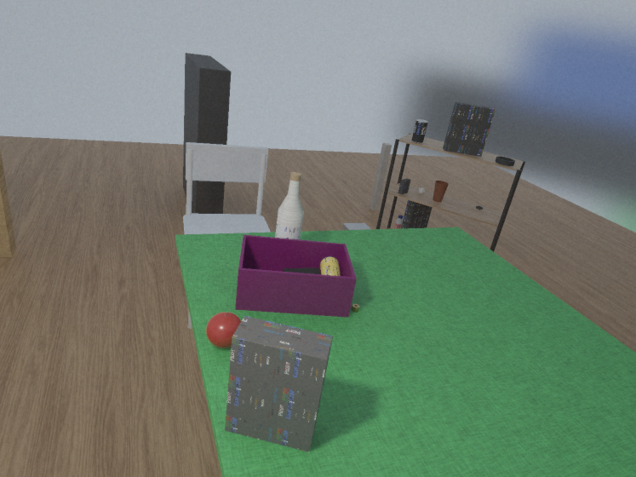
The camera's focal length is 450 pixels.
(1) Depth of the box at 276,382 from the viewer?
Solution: 0.76 m.
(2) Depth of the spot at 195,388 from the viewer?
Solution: 1.95 m.
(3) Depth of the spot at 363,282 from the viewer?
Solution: 1.39 m.
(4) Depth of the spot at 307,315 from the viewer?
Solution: 1.19 m.
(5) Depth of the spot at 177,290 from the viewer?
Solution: 2.59 m.
